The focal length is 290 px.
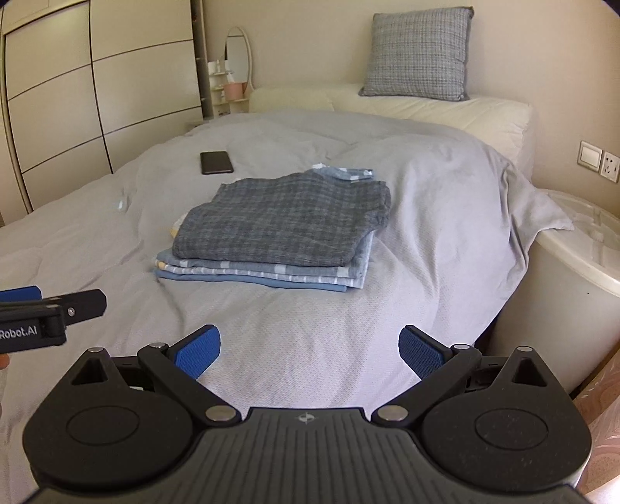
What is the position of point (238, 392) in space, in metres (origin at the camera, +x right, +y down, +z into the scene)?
(-0.062, 0.112, 0.231)

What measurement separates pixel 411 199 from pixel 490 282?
0.21 meters

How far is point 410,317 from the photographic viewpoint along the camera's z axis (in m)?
0.33

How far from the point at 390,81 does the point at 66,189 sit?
92.55 inches

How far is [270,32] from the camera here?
132.2 cm

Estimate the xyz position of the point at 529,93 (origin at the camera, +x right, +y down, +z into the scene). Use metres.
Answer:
(0.697, -0.540, 0.585)

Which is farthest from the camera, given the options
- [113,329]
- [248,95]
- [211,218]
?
[248,95]

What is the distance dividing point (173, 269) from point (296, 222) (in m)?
0.19

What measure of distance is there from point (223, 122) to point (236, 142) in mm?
557

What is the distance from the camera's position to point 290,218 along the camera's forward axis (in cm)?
39.6

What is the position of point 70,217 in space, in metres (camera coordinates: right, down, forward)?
(-0.807, -0.160, 0.722)

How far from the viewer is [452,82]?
68.4 cm

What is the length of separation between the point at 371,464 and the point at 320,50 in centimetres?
155.4

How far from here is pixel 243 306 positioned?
317mm

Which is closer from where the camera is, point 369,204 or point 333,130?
point 369,204

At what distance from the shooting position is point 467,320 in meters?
0.41

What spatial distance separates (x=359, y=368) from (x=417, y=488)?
0.832 feet

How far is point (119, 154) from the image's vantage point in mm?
1825

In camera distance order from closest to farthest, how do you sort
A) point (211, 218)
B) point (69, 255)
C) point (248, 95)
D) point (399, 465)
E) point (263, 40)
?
point (399, 465) → point (211, 218) → point (69, 255) → point (263, 40) → point (248, 95)

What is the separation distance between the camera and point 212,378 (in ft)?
0.78

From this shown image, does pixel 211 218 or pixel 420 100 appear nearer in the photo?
pixel 211 218

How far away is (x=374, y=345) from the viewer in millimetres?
293

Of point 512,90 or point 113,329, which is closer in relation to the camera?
point 113,329
